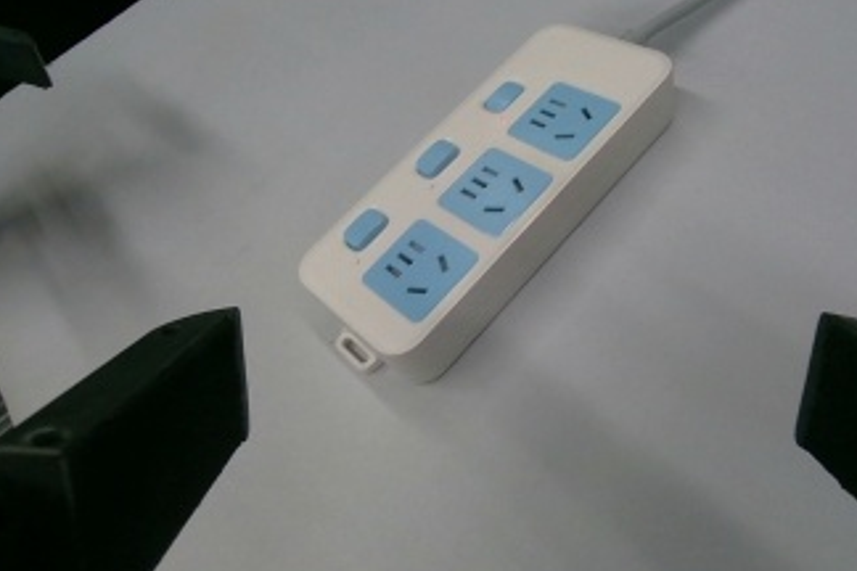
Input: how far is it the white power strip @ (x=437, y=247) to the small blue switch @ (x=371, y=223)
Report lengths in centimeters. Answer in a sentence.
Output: Going straight from the white power strip @ (x=437, y=247) to the small blue switch @ (x=371, y=223) covers 3.2 centimeters.
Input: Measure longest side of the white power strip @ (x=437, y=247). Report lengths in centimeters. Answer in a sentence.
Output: The maximum extent of the white power strip @ (x=437, y=247) is roughly 17.9 centimeters.
